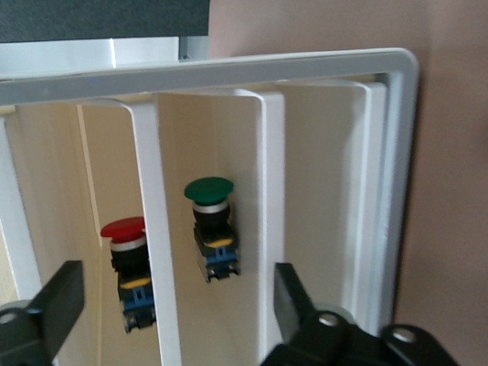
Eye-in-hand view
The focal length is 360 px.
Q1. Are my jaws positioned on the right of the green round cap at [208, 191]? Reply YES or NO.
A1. NO

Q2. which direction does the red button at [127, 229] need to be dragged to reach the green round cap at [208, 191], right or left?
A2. Right

